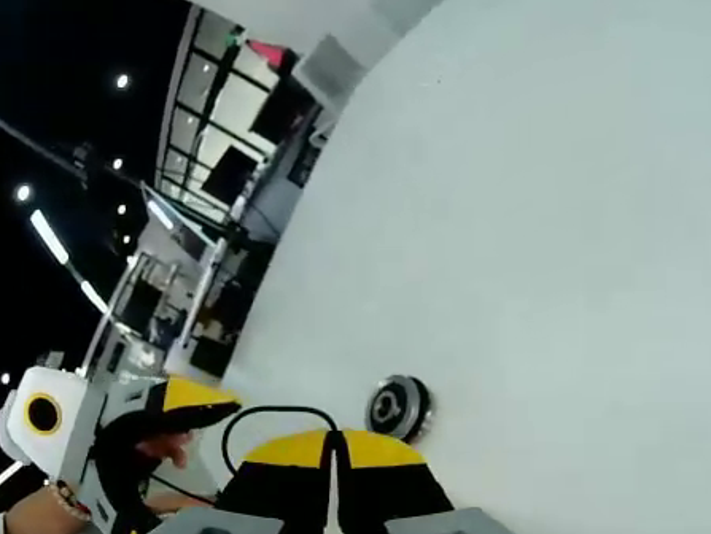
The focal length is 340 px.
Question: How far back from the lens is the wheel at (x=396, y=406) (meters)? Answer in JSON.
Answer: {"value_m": 0.177}

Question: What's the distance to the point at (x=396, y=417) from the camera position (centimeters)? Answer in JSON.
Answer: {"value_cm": 17.3}

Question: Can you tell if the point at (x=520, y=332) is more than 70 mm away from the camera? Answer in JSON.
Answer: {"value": true}

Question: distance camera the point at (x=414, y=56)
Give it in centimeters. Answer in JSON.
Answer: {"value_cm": 63.7}

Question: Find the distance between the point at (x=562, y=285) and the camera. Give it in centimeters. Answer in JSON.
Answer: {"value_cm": 14.9}

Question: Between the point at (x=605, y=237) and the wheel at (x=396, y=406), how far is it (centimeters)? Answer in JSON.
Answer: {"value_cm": 14.4}

